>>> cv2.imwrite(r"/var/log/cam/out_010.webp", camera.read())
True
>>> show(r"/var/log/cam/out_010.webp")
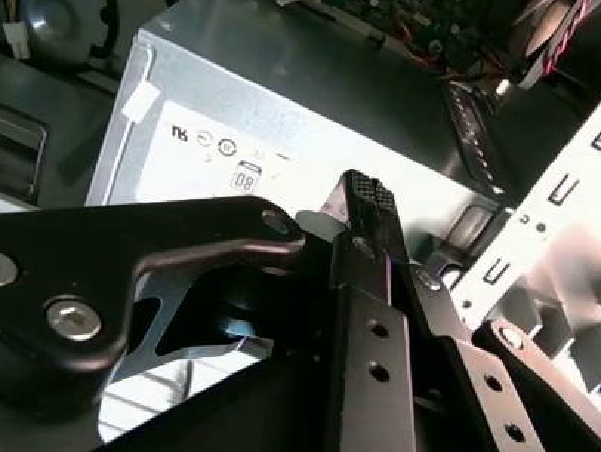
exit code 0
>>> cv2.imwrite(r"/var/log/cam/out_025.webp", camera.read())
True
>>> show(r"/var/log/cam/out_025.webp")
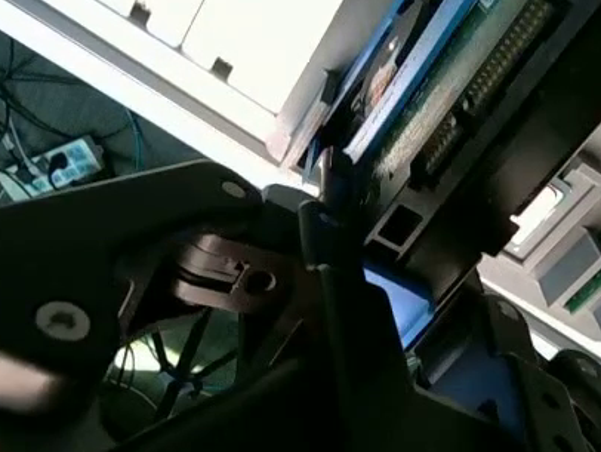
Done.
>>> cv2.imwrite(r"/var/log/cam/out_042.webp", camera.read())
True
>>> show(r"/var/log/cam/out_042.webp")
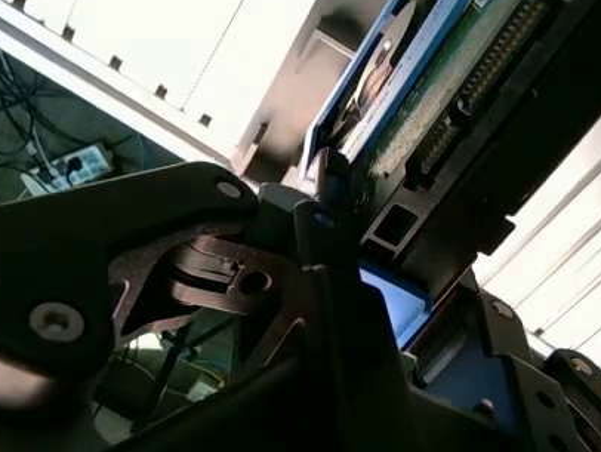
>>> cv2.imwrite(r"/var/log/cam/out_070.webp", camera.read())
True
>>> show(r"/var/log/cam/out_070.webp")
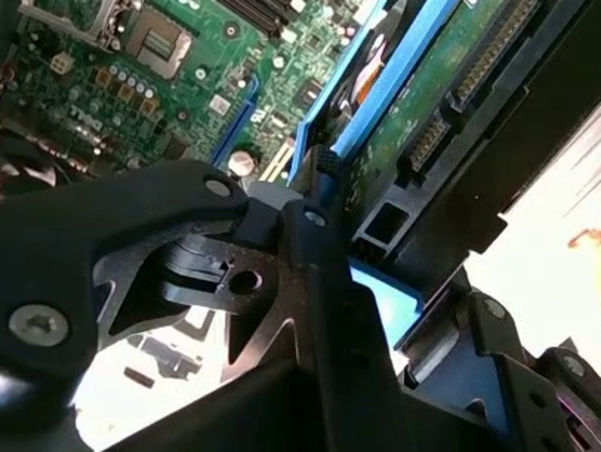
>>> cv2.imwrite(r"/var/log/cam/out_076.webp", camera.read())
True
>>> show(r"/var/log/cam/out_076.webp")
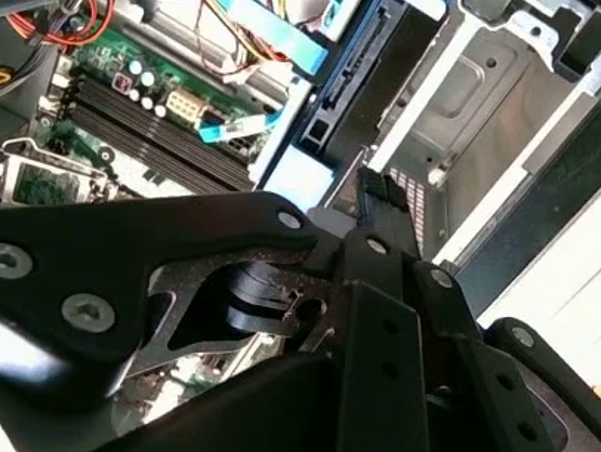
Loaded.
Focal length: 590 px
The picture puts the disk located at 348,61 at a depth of 20.8 cm.
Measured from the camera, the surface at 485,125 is 35.2 cm away.
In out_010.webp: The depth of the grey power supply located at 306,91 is 21.5 cm.
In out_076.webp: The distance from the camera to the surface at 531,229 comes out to 20.1 cm.
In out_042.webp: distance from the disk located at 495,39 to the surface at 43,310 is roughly 9.0 cm
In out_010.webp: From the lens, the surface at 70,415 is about 7.2 cm away.
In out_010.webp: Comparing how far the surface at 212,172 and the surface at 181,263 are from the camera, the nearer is the surface at 181,263.
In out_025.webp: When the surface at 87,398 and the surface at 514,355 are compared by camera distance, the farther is the surface at 514,355.
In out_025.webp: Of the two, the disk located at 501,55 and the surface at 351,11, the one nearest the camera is the disk located at 501,55.
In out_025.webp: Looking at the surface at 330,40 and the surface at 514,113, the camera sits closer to the surface at 514,113.
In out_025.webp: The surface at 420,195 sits 11.9 cm from the camera.
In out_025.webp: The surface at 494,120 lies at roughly 10.9 cm from the camera.
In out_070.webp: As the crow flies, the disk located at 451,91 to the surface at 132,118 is 37.8 cm.
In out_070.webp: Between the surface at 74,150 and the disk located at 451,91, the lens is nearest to the disk located at 451,91.
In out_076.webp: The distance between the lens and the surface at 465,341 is 10.2 cm.
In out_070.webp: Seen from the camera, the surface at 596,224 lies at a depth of 46.0 cm.
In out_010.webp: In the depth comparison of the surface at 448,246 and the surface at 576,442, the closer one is the surface at 576,442.
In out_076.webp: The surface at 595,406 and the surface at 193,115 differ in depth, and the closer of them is the surface at 595,406.
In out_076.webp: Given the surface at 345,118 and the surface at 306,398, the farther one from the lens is the surface at 345,118.
